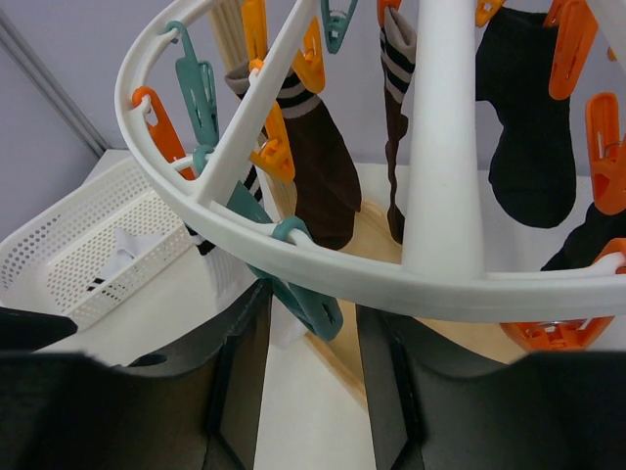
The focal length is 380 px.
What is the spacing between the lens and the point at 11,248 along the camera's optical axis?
2.214 ft

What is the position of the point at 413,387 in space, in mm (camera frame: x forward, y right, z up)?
(60, 15, -23)

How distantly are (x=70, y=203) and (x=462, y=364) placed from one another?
819 mm

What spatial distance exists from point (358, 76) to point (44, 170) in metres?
0.693

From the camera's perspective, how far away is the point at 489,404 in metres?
0.041

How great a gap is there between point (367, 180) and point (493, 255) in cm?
26.6

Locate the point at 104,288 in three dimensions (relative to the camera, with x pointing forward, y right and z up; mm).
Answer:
(596, -334, -77)

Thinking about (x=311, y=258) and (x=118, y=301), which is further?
(x=118, y=301)

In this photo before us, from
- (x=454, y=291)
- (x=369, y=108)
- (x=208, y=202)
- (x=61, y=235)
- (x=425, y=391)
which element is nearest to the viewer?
(x=425, y=391)

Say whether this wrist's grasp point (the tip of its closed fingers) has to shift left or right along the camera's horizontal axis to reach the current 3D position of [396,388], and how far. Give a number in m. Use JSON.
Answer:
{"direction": "right", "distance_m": 0.017}

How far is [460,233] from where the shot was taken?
0.100 m

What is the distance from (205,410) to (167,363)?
0.012 metres

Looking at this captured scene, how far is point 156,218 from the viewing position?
758 millimetres

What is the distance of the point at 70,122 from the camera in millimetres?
852

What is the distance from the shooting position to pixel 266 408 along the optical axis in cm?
53.4

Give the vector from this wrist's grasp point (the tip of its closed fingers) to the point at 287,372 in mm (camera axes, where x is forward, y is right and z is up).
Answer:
(409, -42, -175)

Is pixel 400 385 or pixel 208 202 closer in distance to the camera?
pixel 400 385

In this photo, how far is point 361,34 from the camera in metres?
0.558

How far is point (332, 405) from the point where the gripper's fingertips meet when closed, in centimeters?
42.9

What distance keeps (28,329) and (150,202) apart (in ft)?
1.843

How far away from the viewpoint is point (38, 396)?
0.032m

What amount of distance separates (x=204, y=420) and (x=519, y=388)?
51mm

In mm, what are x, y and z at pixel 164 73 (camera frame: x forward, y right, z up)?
(711, -285, 309)

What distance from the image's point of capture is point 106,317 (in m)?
0.653

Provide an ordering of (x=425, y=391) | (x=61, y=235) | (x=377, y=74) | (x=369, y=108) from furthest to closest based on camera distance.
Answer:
(x=61, y=235)
(x=369, y=108)
(x=377, y=74)
(x=425, y=391)

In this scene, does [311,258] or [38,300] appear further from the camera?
[38,300]

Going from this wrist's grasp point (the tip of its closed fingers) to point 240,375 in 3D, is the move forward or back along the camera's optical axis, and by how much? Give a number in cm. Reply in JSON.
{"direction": "back", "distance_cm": 5.8}
